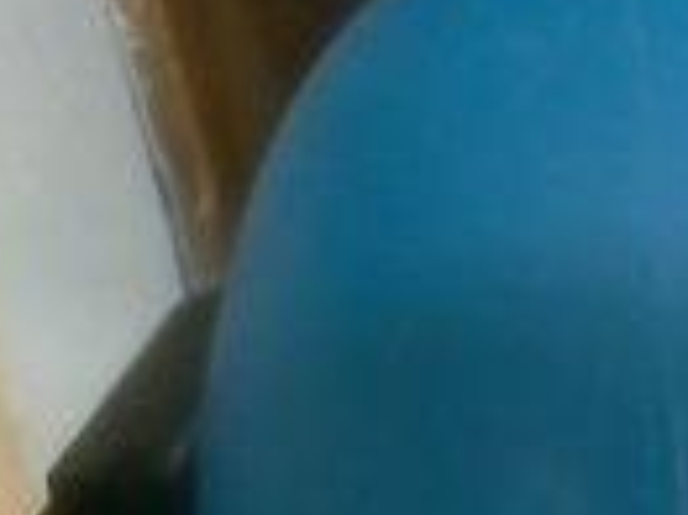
distance to the point at (13, 354) minus distance to the point at (233, 186) (millimeters): 194
the point at (391, 223) distance from lens (millimeters): 73
est. distance the point at (13, 354) to the point at (664, 128) (millimeters): 316
line length the point at (112, 370) to the point at (391, 223) (millimeters): 291
line length the point at (512, 123) to the point at (76, 186) (millimeters): 280
depth reading for the point at (512, 123) (millimeters): 74
